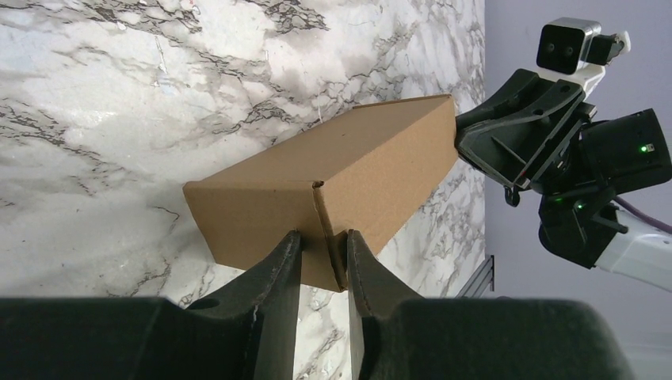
Question: Please tell me the depth of the spot at pixel 61,83 as seen from the camera.
Answer: 139 millimeters.

Question: In this image, which is closer: the spot at pixel 135,312 or the spot at pixel 521,134?
Answer: The spot at pixel 135,312.

Question: Do you think the spot at pixel 168,290 or the spot at pixel 534,218 is closer to the camera?
Answer: The spot at pixel 168,290.

Question: How far off is the spot at pixel 471,290 from whoever took this picture?
Answer: 691 millimeters.

Question: Depth to the spot at pixel 594,306, please.
Answer: 707 millimeters.

